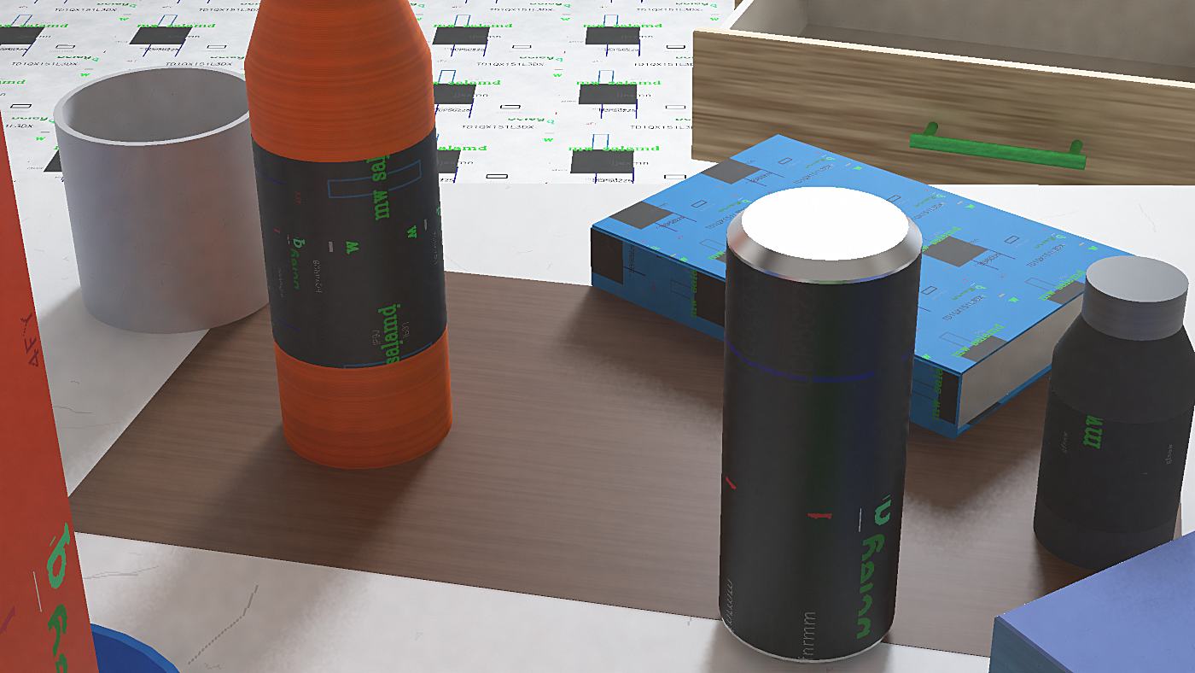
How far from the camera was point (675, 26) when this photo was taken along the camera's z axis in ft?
10.827

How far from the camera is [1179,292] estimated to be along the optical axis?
583mm

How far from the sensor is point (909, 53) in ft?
4.761

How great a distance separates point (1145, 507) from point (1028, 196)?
0.275 m

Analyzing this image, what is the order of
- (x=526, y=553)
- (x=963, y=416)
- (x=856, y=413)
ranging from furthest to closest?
(x=963, y=416), (x=526, y=553), (x=856, y=413)

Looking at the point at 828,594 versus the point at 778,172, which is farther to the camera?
the point at 778,172

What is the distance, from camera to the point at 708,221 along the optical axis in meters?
0.778

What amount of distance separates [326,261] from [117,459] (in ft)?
0.372

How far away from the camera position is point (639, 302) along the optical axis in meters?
0.773

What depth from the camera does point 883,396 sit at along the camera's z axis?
0.536 metres

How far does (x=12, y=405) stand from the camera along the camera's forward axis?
319 millimetres

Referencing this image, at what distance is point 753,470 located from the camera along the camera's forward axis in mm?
551

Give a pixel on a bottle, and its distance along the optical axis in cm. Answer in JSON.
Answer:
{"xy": [1117, 417], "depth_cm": 59.0}

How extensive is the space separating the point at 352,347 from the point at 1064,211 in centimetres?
34.6

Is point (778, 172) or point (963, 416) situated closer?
point (963, 416)

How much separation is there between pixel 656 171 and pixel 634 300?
203.6 centimetres

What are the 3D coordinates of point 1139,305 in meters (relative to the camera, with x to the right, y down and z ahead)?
(0.159, -0.009, 0.579)

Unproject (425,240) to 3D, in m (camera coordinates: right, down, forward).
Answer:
(-0.057, -0.032, 0.648)
